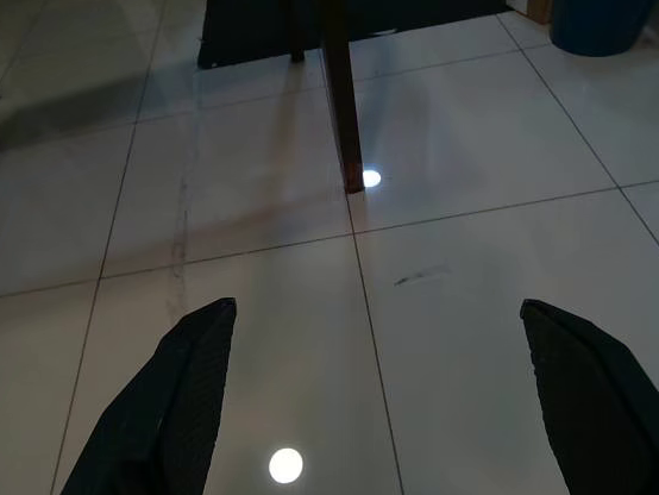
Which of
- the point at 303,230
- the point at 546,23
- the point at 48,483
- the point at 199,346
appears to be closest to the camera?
the point at 199,346

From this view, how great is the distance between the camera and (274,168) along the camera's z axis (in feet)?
3.811

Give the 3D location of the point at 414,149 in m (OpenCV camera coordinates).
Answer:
(0.195, -0.224, 1.128)

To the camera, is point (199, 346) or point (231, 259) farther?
point (231, 259)

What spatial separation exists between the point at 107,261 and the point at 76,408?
329mm

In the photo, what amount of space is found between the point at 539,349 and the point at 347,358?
0.766 metres

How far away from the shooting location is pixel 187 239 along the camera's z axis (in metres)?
1.069

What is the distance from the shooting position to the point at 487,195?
3.322 feet

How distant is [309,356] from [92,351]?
431 mm

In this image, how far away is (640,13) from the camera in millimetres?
1169

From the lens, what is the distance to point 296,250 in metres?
1.004

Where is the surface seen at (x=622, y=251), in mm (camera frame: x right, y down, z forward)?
(534, 8, 888)

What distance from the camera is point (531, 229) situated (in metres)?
0.945

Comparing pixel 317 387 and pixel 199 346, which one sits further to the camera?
pixel 317 387

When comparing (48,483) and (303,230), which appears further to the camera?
(303,230)

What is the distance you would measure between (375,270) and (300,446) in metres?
0.351

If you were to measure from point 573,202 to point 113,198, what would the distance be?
103.9cm

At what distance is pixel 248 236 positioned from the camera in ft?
3.433

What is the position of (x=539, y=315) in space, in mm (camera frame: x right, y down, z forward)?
(45, 15, 105)

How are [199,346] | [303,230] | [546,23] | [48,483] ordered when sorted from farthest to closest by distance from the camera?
[546,23], [303,230], [48,483], [199,346]

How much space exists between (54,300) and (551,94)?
1225mm

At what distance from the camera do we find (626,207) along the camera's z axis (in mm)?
943

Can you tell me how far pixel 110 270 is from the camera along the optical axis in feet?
3.439
